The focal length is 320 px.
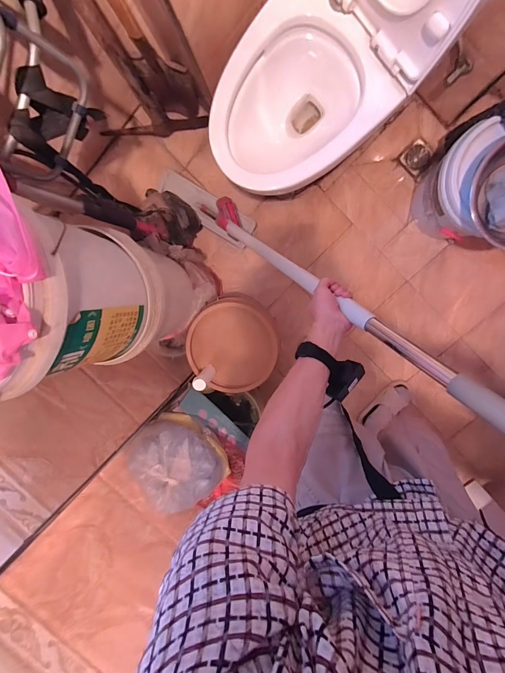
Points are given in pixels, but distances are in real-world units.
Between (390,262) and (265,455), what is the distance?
1.17 m

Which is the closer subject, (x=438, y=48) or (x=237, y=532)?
(x=237, y=532)

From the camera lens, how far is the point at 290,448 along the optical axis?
15.51 inches

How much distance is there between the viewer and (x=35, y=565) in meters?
0.61

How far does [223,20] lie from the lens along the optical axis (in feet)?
2.72

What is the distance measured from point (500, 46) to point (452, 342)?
95.7 cm

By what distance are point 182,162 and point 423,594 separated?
143.0 centimetres

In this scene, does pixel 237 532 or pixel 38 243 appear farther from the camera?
pixel 38 243

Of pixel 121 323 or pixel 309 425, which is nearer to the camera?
pixel 309 425

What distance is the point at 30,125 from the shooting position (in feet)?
2.10

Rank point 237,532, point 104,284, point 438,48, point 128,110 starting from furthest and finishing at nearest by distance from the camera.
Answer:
1. point 128,110
2. point 438,48
3. point 104,284
4. point 237,532

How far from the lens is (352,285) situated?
4.388ft

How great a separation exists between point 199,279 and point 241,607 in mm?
931

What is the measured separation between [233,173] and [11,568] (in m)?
1.01

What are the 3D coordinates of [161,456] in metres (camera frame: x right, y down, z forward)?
(-0.259, 0.342, 0.900)

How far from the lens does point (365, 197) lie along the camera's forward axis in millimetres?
1259

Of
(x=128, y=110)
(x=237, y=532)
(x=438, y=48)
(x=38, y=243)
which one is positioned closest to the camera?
(x=237, y=532)

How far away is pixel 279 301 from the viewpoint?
1.33 meters

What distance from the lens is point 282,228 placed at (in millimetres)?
1284

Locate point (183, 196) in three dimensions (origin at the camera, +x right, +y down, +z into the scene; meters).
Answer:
(-0.277, -0.558, 1.259)

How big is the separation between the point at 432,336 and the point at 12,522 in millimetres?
1434

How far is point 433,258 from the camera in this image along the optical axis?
1276mm

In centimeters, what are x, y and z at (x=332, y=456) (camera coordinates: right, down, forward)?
(14.7, 22.2, 58.1)
